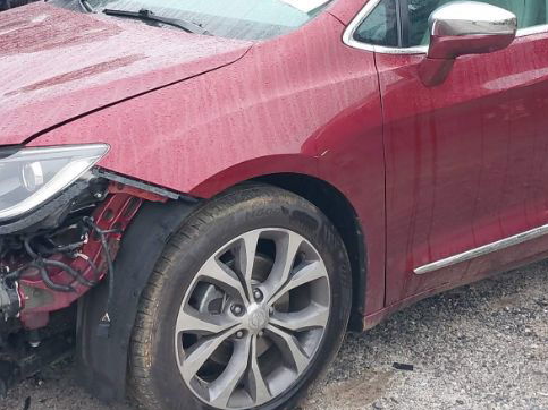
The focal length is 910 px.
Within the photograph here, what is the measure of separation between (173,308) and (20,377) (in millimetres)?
502

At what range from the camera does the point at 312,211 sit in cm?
284

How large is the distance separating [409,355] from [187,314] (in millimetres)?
1118

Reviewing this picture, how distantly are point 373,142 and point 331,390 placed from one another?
2.99ft

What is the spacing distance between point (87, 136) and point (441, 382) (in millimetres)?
1573

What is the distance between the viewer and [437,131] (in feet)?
9.93

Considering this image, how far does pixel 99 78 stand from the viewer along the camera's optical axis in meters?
2.70

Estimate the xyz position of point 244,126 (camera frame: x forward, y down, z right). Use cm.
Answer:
(267, -23, -9)

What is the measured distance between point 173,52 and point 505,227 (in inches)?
55.2

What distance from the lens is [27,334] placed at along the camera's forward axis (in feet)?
8.77

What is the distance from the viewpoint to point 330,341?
3.02m

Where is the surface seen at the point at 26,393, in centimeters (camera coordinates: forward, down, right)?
(320, 64, -84)

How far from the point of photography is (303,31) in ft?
9.39

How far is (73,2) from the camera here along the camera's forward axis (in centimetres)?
378

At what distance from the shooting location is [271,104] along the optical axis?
2.73 meters

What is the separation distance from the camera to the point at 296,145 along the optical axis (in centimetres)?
273

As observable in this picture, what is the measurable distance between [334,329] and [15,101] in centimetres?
124

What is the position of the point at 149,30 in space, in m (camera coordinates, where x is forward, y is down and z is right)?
(3.13, -0.61, -0.43)

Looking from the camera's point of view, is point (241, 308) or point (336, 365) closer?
point (241, 308)

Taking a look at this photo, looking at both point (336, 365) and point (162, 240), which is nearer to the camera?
point (162, 240)
